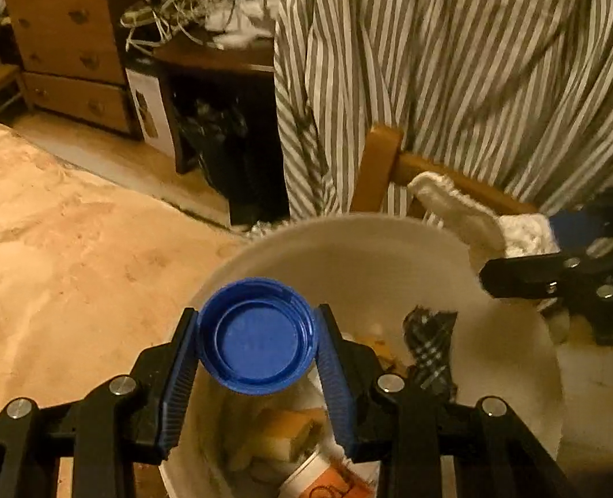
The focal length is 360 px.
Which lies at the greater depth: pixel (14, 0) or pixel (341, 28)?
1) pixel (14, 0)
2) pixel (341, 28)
1

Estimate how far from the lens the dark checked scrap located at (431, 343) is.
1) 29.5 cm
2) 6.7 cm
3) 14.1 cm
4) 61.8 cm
1

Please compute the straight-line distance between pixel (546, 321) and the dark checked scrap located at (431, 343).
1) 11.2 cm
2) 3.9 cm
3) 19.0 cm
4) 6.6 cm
1

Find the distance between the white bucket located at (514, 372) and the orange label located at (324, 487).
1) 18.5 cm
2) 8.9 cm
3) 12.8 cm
1

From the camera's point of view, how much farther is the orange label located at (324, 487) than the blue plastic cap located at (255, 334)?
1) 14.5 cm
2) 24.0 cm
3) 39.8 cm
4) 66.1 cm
1

